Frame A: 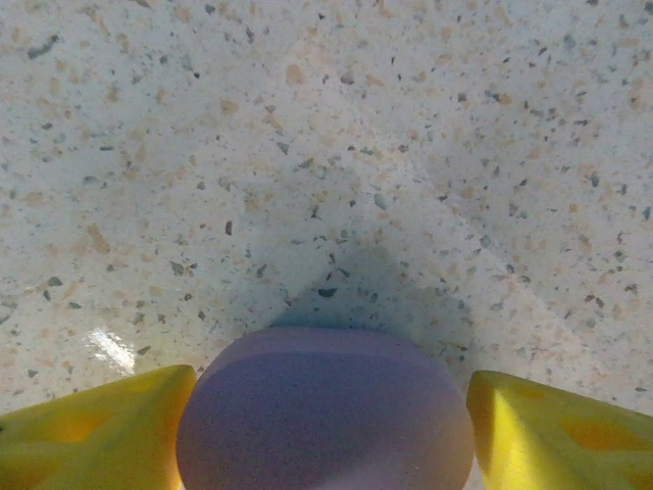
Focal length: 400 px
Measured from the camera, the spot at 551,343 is ten centimetres away.
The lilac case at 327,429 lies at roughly seven centimetres from the camera.
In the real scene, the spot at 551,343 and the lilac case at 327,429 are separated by seven centimetres, point to point.
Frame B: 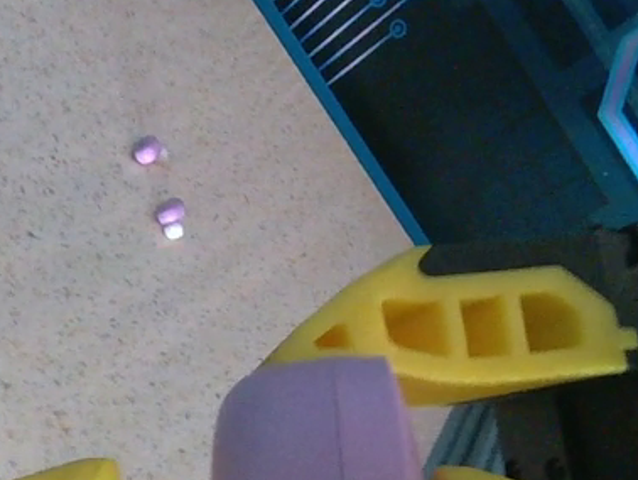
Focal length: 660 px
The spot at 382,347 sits eleven centimetres from the camera.
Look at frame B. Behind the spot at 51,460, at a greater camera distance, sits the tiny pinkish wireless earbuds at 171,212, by eleven centimetres.
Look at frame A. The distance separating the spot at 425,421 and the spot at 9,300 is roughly ten centimetres.
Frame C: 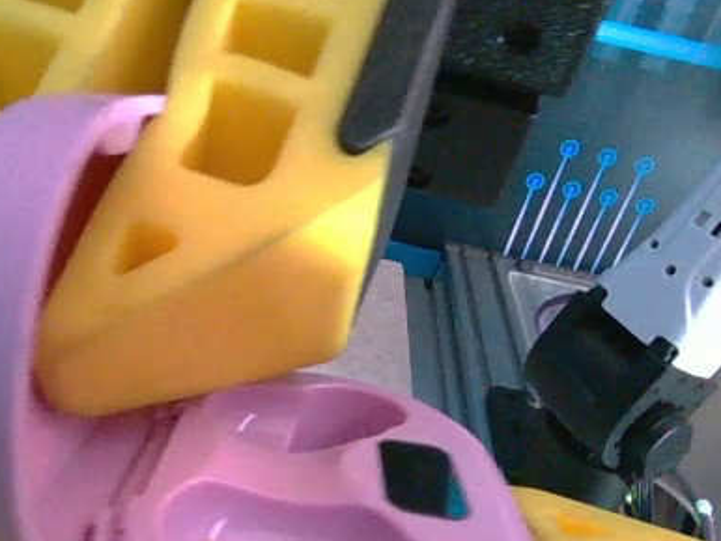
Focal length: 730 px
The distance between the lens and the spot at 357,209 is seven centimetres.
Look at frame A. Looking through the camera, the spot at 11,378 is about ten centimetres away.
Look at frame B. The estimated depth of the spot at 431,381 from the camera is eleven centimetres.
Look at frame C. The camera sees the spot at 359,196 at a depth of seven centimetres.
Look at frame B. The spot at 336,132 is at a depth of sixty-seven centimetres.
